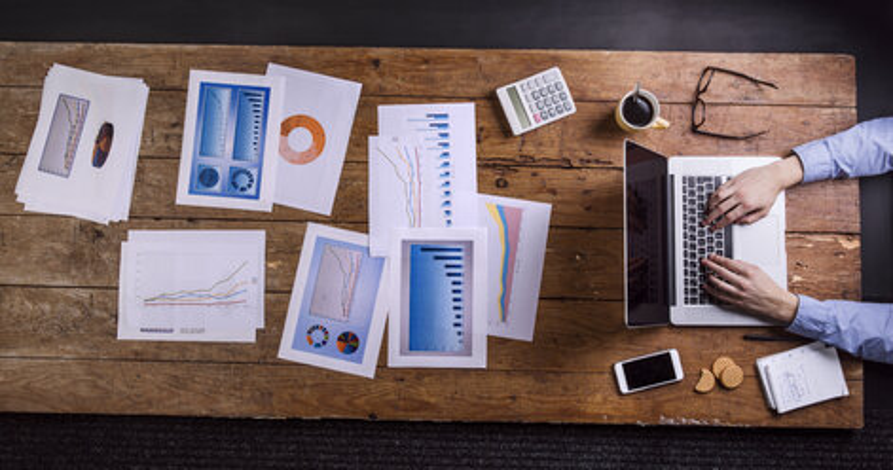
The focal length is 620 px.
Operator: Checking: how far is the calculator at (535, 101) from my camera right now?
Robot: 1.3 meters.
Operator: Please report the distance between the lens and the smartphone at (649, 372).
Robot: 1.3 meters.
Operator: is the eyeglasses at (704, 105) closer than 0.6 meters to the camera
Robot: No.
